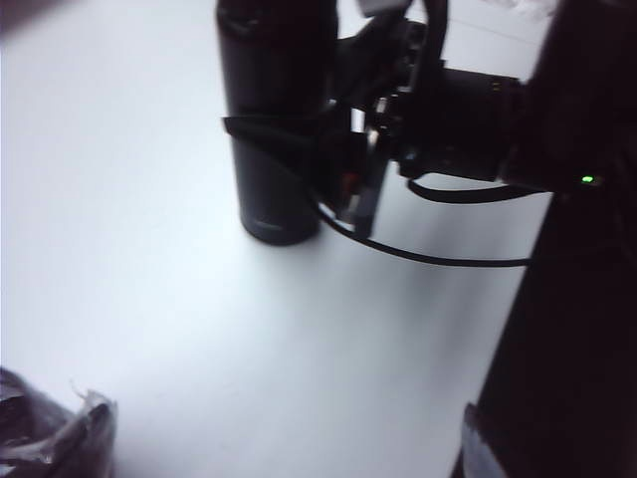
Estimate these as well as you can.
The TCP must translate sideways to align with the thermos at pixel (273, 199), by 0.030m to the left.
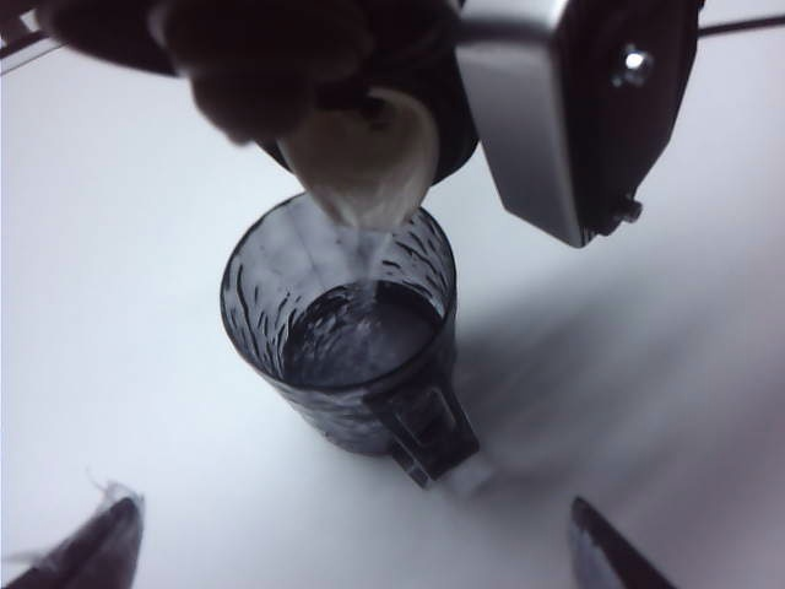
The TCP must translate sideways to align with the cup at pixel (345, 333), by 0.019m to the left.
